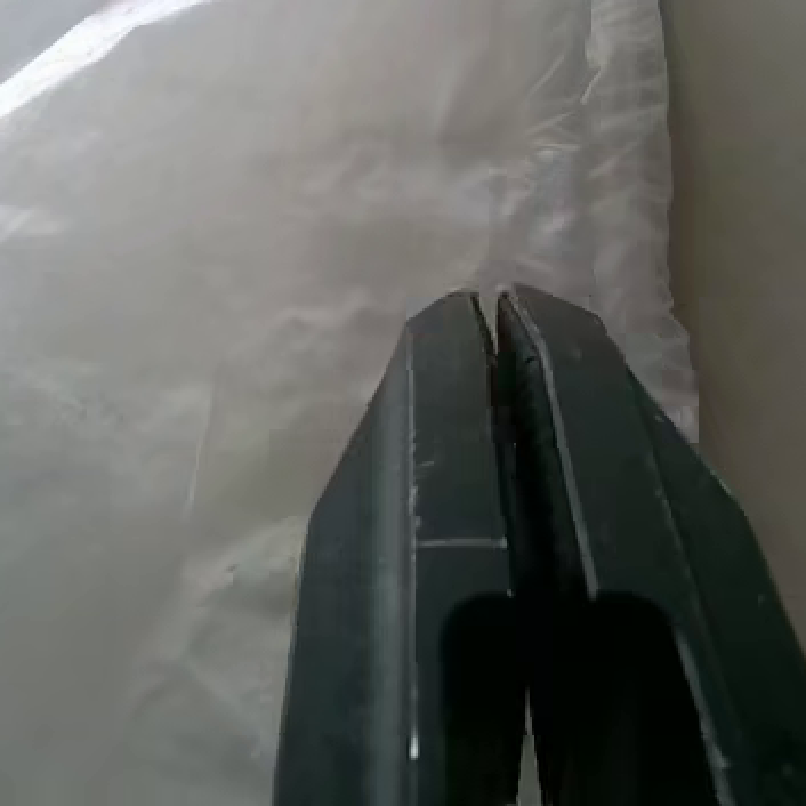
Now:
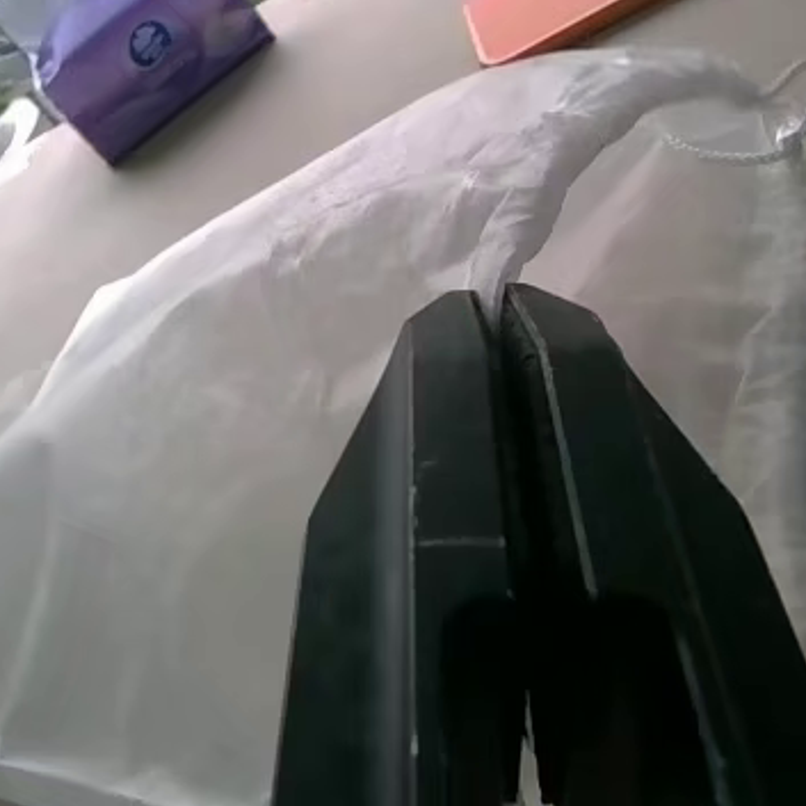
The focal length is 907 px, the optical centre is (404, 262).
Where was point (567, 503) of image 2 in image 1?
on the gripper
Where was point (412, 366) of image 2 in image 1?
on the gripper
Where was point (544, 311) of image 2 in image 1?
on the gripper
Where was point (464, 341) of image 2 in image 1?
on the gripper
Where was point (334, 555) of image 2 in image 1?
on the gripper
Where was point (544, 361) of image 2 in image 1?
on the gripper
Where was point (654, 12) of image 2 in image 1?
out of view
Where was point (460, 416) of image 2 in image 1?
on the gripper
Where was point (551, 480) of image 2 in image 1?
on the gripper
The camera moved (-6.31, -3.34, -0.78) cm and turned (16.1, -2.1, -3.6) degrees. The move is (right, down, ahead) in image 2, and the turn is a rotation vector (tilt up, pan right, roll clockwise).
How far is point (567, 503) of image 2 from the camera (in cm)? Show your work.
Match in image 1: it moves with the camera, so can't triangulate
Depth ≈ 6.3 cm
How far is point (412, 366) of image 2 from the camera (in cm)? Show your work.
Match in image 1: it moves with the camera, so can't triangulate
Depth ≈ 7.9 cm
